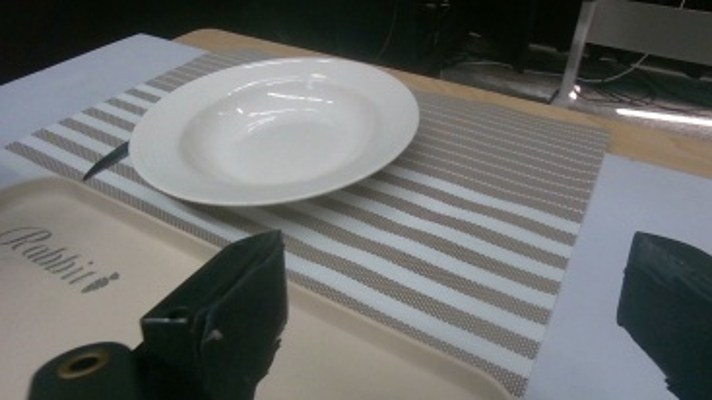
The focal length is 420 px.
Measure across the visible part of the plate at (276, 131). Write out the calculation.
Physical size ~ 20.5 cm
Edge pixels: (133, 160), (415, 103)
Apparent size = sqrt((415 - 133)**2 + (160 - 103)**2) = 288 px
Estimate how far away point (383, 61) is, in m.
1.570
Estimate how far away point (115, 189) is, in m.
0.316
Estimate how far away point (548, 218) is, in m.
0.292
